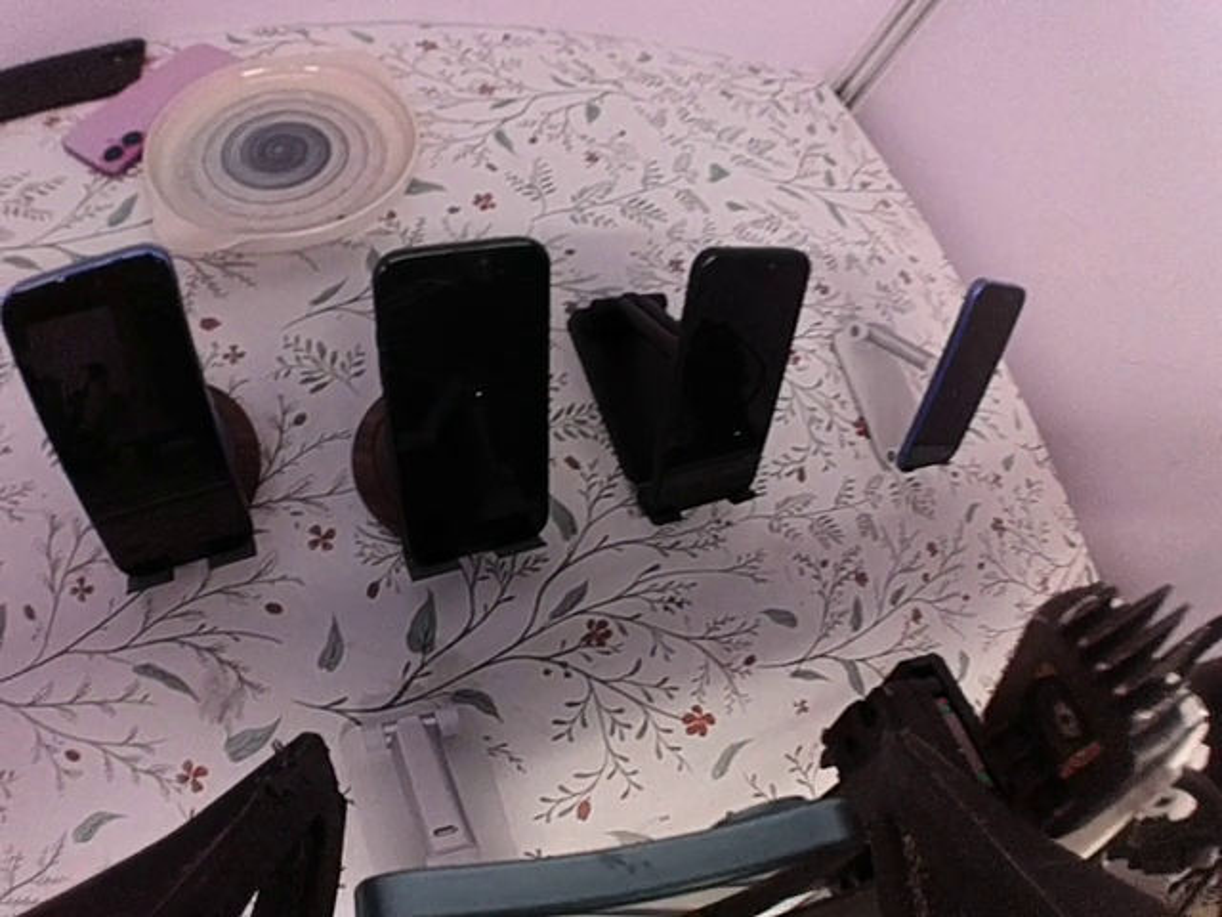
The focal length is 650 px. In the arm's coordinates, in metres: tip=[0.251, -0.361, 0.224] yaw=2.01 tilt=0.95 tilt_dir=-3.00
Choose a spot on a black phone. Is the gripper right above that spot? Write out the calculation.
Black phone: at (96, 329)
Spot straight below the gripper: (439, 750)
Error right in the picture ≈ -0.153 m
Error up in the picture ≈ 0.122 m
Picture right, in the arm's axes = (cos(yaw), sin(yaw)) = (cos(2.01), sin(2.01)) = (-0.425, 0.905)
Picture up, in the arm's axes = (-sin(yaw), cos(yaw)) = (-0.905, -0.425)
Move = error right × picture right + error up × picture up = -0.153 × (-0.425, 0.905) + 0.122 × (-0.905, -0.425) = (-0.045, -0.190) m
Goal = tip + move = (0.251, -0.361) + (-0.045, -0.190) = (0.206, -0.551) m
Distance to move = √((-0.045)² + (-0.190)²) = 0.195 m
Lined up (within 0.02 m)? 0.195 ≥ 0.02, so no
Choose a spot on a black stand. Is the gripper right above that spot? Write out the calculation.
Black stand: at (371, 447)
Spot straight below the gripper: (439, 750)
Error right in the picture ≈ -0.043 m
Error up in the picture ≈ 0.143 m
Picture right, in the arm's axes = (cos(yaw), sin(yaw)) = (cos(2.01), sin(2.01)) = (-0.425, 0.905)
Picture up, in the arm's axes = (-sin(yaw), cos(yaw)) = (-0.905, -0.425)
Move = error right × picture right + error up × picture up = -0.043 × (-0.425, 0.905) + 0.143 × (-0.905, -0.425) = (-0.111, -0.100) m
Goal = tip + move = (0.251, -0.361) + (-0.111, -0.100) = (0.140, -0.461) m
Distance to move = √((-0.111)² + (-0.100)²) = 0.149 m
Lined up (within 0.02 m)? 0.149 ≥ 0.02, so no
